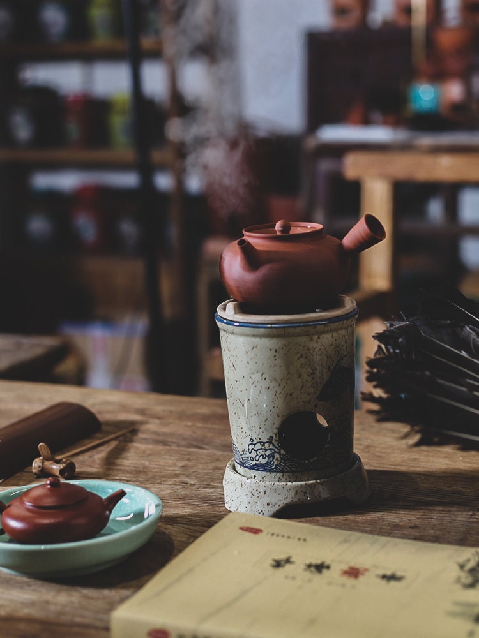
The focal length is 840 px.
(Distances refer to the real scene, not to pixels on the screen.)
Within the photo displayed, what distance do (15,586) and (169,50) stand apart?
9.92 feet

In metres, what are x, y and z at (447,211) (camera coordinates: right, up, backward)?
(0.86, 0.44, -3.45)

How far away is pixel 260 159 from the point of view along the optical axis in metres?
3.56

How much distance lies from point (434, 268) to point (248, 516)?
2.82m

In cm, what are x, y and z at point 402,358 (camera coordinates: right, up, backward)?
(16, -4, -81)

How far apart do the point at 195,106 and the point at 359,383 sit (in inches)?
76.3

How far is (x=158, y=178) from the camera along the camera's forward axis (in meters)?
4.09

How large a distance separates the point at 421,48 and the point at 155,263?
6.40 feet

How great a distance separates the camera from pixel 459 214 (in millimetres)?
3711

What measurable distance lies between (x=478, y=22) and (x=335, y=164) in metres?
0.80

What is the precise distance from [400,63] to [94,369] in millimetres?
1886

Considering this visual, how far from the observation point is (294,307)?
831 mm

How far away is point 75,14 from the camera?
376cm

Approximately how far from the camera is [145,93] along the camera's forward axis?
152 inches

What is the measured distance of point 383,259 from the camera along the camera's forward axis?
1.70 m

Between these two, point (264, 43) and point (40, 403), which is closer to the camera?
point (40, 403)

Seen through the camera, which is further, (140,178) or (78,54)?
(78,54)

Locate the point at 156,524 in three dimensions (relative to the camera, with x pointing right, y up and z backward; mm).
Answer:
(-76, -188, -765)

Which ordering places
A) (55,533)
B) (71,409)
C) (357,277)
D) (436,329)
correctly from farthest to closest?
(357,277)
(71,409)
(436,329)
(55,533)

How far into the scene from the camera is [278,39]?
3889mm

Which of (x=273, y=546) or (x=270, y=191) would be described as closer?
(x=273, y=546)

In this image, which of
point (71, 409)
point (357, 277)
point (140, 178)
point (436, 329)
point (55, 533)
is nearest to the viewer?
point (55, 533)

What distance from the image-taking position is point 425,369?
2.66 feet
